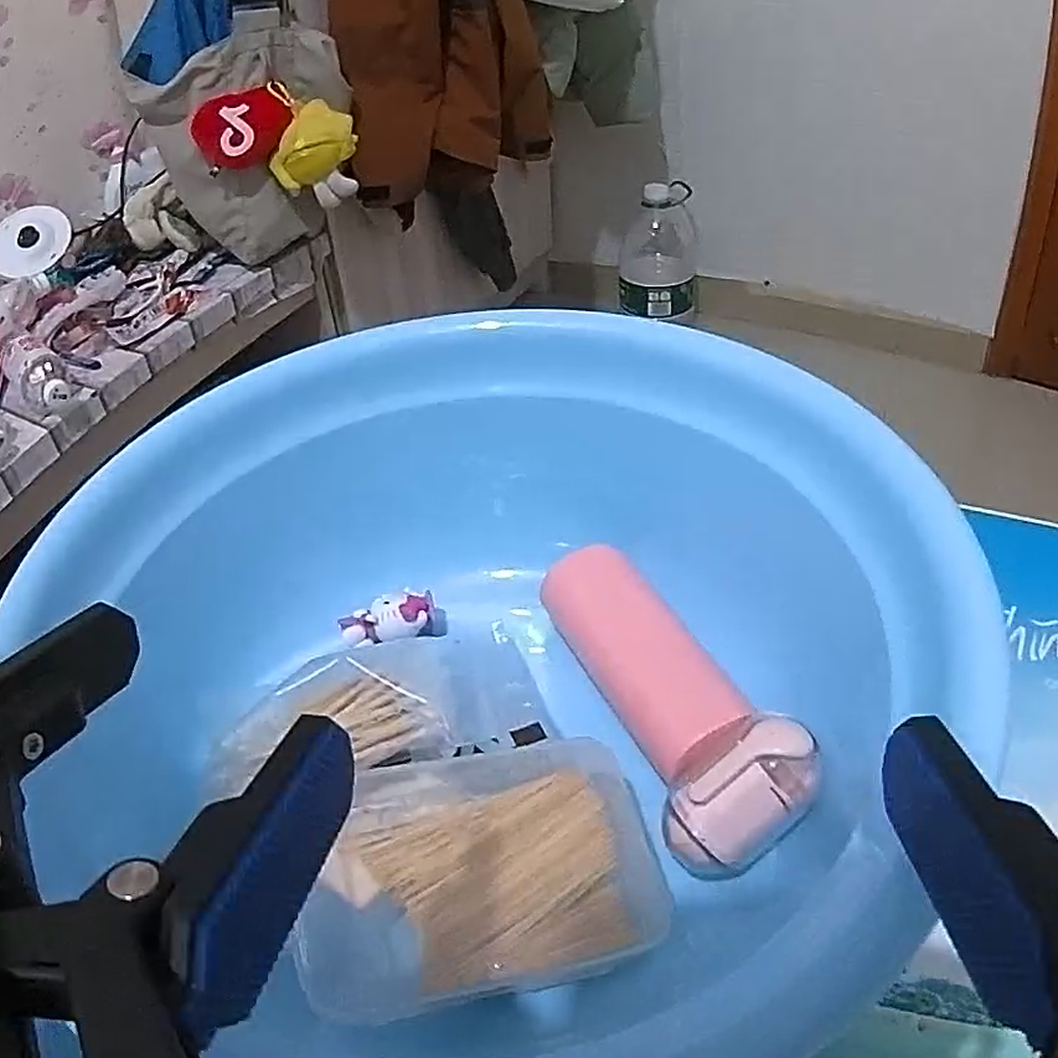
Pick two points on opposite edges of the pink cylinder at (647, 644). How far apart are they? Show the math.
Real size ≈ 3.2 cm
Opposite edges: (598, 687), (677, 619)
Size in the image = √((677 − 598)² + (687 − 619)²) = 104 px
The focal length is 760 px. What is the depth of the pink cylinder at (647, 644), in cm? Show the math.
Depth = focal length × real size ÷ size in the image = 760 × 3.2 ÷ 104 = 23.4 cm
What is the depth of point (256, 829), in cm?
7.8
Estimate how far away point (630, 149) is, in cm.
146.8
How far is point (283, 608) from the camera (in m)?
0.250
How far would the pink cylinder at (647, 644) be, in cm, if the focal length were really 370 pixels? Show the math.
Depth = focal length × real size ÷ size in the image = 370 × 3.2 ÷ 104 = 11.4 cm
